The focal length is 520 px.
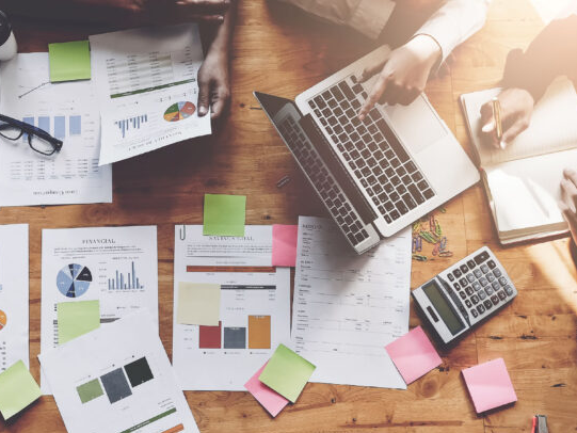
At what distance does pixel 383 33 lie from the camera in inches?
48.4

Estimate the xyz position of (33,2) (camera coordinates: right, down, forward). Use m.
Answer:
(-0.58, -0.49, 1.14)

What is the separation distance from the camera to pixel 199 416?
1.13 m

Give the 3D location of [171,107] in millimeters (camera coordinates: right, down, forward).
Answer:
(-263, -245, 1137)

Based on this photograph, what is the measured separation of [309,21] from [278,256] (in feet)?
1.84

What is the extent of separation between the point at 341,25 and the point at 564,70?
1.72ft

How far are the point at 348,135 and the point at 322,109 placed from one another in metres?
0.08

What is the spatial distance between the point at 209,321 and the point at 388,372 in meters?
0.42

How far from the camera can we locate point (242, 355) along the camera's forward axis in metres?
1.15

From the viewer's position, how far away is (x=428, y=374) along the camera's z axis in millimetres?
1189

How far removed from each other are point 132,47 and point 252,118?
1.05ft

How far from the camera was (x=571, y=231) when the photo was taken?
1.24 metres

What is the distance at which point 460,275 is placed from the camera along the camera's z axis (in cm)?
120

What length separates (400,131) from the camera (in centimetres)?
118

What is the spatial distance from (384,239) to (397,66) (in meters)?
0.38

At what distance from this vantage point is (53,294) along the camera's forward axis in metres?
1.12

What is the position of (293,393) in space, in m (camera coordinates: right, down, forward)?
(0.01, 0.39, 1.15)

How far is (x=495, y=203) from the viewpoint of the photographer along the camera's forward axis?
1.22 metres
